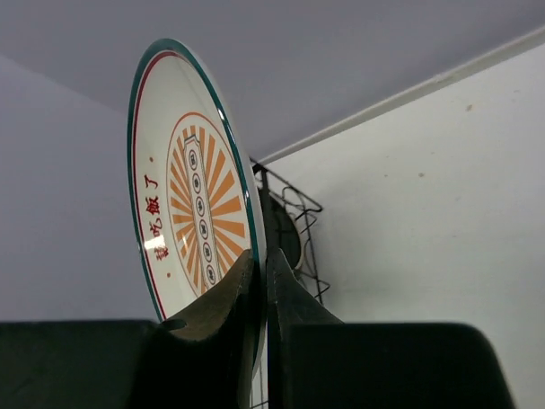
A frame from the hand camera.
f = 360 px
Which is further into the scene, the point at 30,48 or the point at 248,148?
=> point at 248,148
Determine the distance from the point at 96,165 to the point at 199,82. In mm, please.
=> 763
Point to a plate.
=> 189,217
